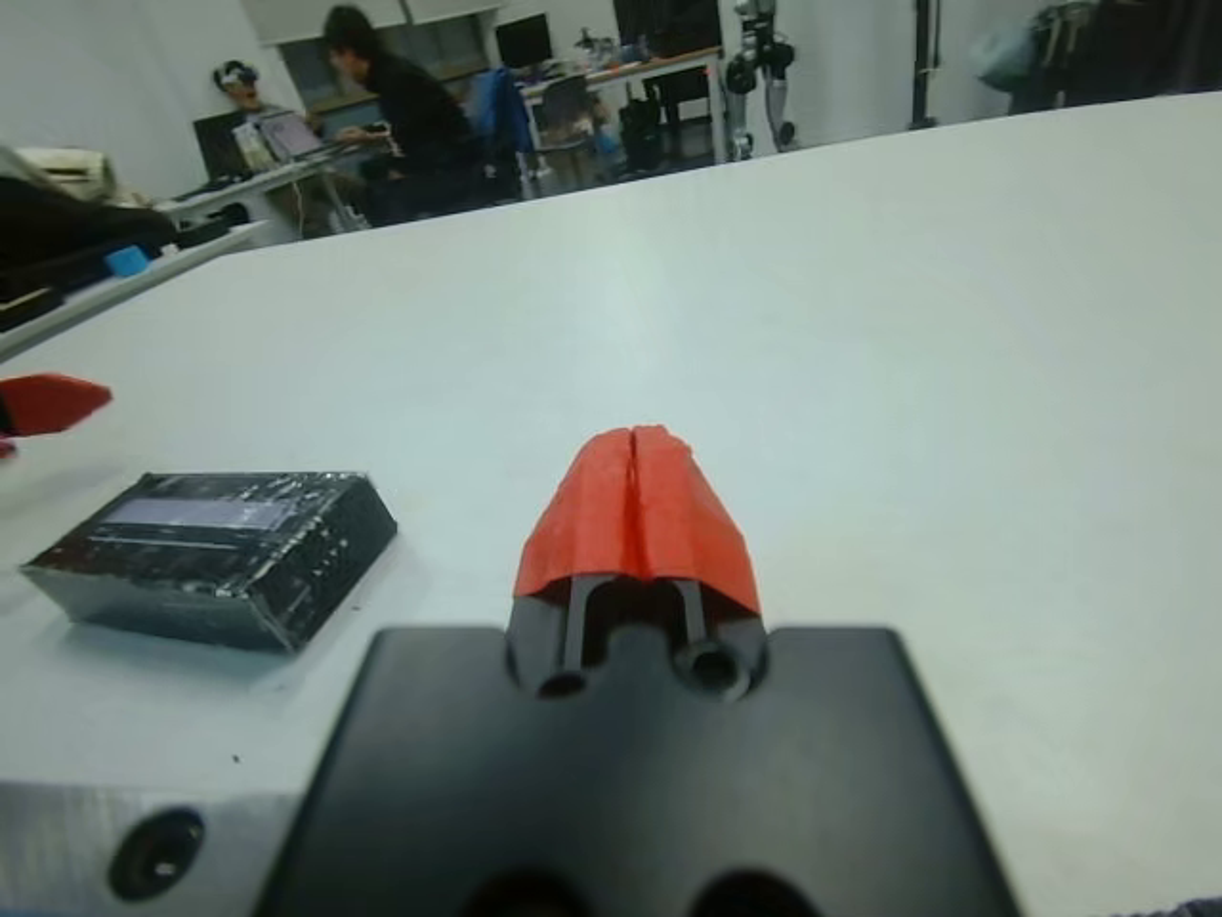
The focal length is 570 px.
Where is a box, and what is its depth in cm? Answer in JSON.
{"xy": [243, 562], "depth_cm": 16.5}
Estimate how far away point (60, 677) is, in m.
0.177
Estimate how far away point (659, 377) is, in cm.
26.1
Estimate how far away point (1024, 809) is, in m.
0.101
